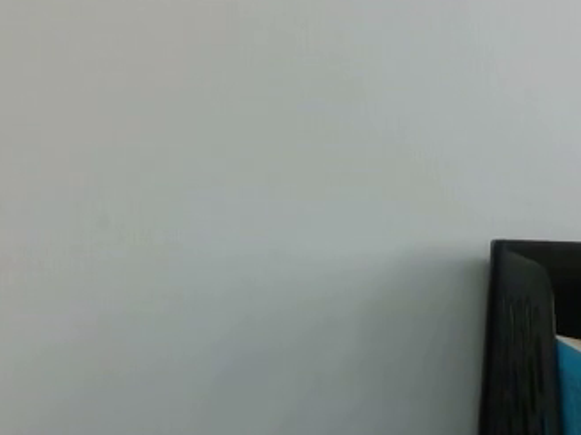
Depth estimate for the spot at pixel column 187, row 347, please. 60 cm.
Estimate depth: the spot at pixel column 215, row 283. 60 cm.
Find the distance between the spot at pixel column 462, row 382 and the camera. 61 cm.
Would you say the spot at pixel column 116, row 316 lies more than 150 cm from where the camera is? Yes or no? No.
